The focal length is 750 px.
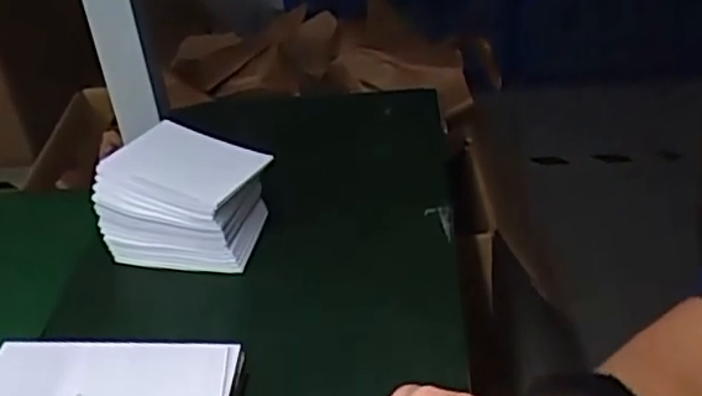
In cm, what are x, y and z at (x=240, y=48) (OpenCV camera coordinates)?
(-18.4, -24.8, 124.9)

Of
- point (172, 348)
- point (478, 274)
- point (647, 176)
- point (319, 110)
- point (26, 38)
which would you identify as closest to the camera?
point (172, 348)

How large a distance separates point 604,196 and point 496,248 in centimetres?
96.7

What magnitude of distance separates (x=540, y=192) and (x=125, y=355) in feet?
4.883

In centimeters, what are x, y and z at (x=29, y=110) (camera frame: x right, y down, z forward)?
(-76.8, -20.8, 179.4)

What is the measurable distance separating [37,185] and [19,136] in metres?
0.847

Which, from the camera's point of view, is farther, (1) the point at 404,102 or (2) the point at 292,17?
(2) the point at 292,17

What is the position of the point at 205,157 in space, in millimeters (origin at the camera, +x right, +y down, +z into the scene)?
(-108, -30, 561)

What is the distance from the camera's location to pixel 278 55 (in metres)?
1.217

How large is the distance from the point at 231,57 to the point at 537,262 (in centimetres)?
105.4

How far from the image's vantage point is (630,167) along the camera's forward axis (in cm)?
179.5

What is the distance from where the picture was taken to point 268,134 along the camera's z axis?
0.765 metres

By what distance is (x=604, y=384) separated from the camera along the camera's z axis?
0.286 meters

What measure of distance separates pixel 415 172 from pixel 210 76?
50.5 centimetres

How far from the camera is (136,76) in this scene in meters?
0.656

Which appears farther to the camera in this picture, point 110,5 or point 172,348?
point 110,5

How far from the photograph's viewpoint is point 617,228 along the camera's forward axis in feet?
6.086

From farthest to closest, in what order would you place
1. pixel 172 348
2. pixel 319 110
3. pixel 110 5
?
pixel 319 110
pixel 110 5
pixel 172 348

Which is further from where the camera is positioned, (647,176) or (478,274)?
(647,176)

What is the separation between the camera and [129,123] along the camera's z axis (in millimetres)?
690

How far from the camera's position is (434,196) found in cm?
84.4

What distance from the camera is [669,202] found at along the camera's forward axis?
1849 millimetres

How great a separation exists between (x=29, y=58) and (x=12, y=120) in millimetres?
262
